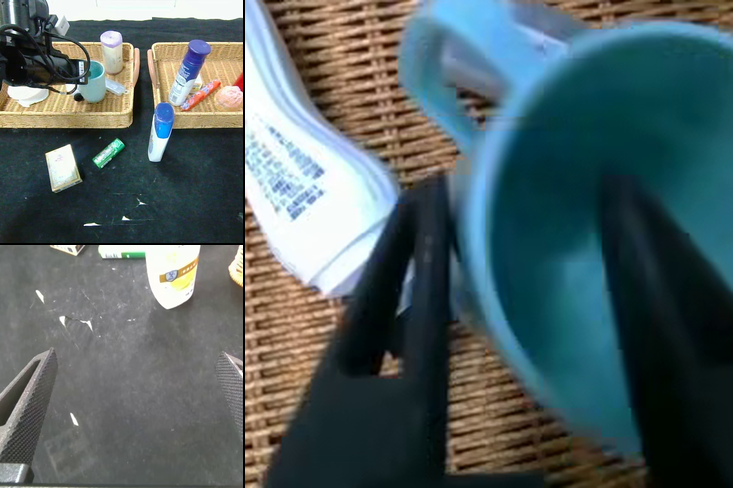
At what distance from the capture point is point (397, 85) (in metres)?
0.210

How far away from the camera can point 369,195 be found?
0.552 feet

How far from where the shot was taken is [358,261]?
170mm

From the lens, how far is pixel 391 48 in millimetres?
212

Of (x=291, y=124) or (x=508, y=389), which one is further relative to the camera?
(x=508, y=389)

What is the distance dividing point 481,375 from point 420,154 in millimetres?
80

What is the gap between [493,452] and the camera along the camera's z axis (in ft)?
0.668

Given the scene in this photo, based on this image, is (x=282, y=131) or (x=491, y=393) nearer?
(x=282, y=131)

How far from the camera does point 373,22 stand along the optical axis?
21.0 cm

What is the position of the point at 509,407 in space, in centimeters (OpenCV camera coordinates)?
(0.7, 5.6, 20.5)

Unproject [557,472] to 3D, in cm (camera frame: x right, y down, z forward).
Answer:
(2.3, 7.7, 20.5)

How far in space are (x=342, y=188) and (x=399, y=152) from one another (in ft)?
0.147

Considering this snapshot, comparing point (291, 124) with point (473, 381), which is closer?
point (291, 124)

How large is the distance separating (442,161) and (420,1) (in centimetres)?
6.1

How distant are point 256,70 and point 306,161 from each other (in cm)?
3.2

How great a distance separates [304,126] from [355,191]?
0.025 metres

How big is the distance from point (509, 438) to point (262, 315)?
0.093 meters

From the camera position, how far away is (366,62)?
0.209 meters

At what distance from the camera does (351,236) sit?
167 mm

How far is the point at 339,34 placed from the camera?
20.8 cm

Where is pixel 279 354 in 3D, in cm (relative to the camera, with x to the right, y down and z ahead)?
(-7.1, 3.7, 19.8)
